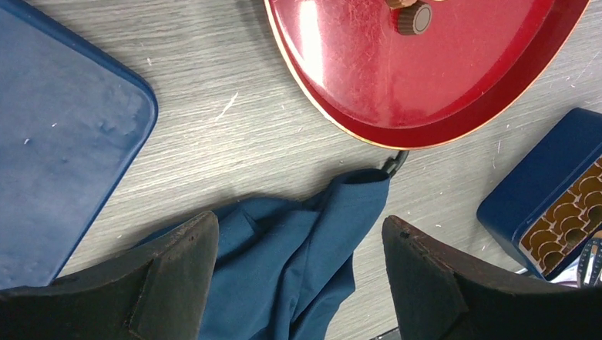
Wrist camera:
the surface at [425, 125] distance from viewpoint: 31.1 centimeters.
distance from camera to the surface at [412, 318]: 10.5 centimeters.
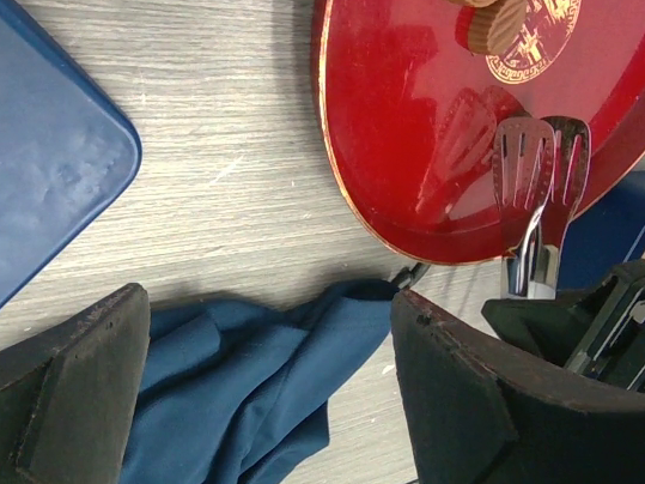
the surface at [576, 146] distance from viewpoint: 32.2 centimeters.
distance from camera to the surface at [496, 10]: 26.9 centimeters.
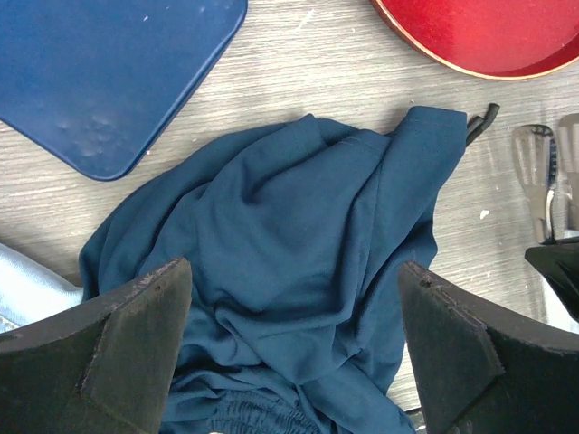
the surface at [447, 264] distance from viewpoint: 37.2 centimeters.
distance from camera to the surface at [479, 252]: 37.7 centimeters.
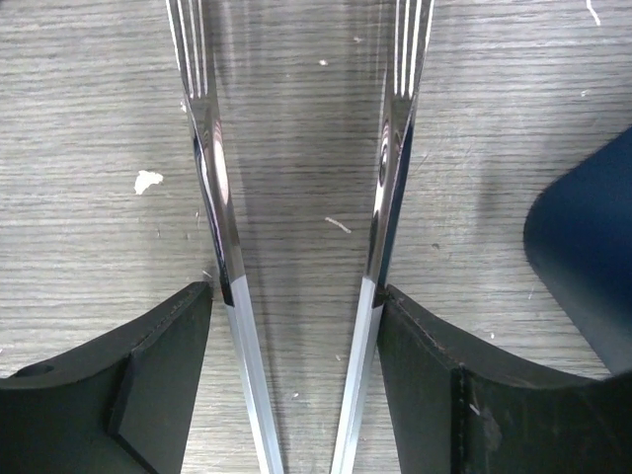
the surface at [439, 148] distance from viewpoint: 13.7 centimeters.
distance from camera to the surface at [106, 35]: 12.6 centimeters.
